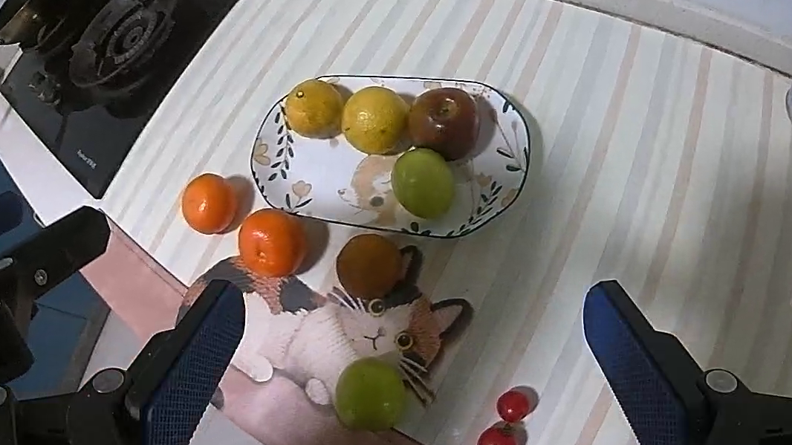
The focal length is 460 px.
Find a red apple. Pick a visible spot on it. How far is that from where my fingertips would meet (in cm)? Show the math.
Where the fingertips would meet: at (415, 286), depth ≈ 12.9 cm
Red apple: at (442, 121), depth ≈ 39.1 cm
Ahead = object depth - fingertip depth = 39.1 - 12.9 = 26.2 cm
Right of the fingertips ≈ 2.5 cm
Down from the fingertips ≈ -6.9 cm
Distance = sqrt(ahead^2 + right^2 + down^2) = sqrt(26.2^2 + 2.5^2 + (-6.9)^2) = 27.2 cm
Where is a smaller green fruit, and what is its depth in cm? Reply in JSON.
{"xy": [371, 396], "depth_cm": 31.2}
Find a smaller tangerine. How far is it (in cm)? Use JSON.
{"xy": [211, 198], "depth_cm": 43.2}
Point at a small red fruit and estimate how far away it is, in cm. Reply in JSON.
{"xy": [495, 443], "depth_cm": 29.6}
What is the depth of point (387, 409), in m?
0.310
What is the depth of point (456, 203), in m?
0.409
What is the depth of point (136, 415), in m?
0.063
